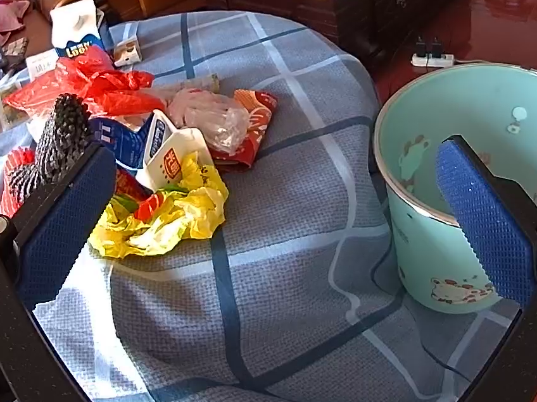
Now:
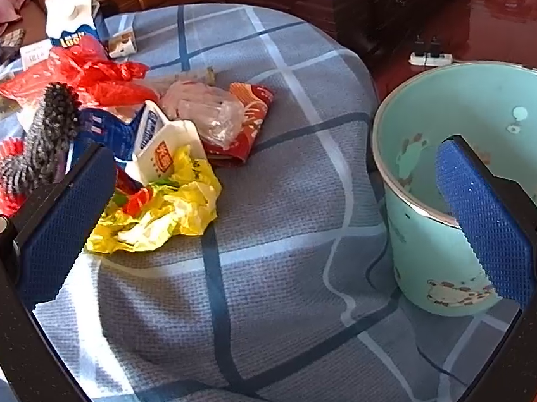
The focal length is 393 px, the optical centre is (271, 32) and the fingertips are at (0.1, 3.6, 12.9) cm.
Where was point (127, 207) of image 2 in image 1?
[138, 213]
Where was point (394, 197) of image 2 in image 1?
[397, 198]
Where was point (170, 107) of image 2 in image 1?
[176, 114]
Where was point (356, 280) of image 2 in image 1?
[361, 279]
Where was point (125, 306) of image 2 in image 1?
[137, 308]
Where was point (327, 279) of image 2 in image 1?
[332, 279]
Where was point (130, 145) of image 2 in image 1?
[139, 153]
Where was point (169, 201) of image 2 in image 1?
[178, 206]
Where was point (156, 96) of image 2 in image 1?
[163, 104]
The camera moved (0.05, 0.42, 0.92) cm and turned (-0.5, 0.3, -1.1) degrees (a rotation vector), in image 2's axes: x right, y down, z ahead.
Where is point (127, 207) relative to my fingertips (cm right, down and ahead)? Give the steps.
In image 1: (138, 213)
Lens distortion: too large to triangulate
Depth: about 21.3 cm
Right of the camera: about -8.9 cm
Down from the camera: about 10.8 cm
Offset = (right, down, depth) - fingertips = (-8.9, 10.8, 21.3) - (0.1, 3.6, 12.9) = (-9.0, 7.2, 8.4) cm
Between the fingers? no
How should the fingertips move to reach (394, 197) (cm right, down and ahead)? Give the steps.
In image 1: (397, 198)
Lens distortion: too large to triangulate
Depth: about 26.5 cm
Right of the camera: about 9.2 cm
Down from the camera: about 12.4 cm
Offset = (right, down, depth) - fingertips = (9.2, 12.4, 26.5) - (0.1, 3.6, 12.9) = (9.1, 8.8, 13.6) cm
Between the fingers? no
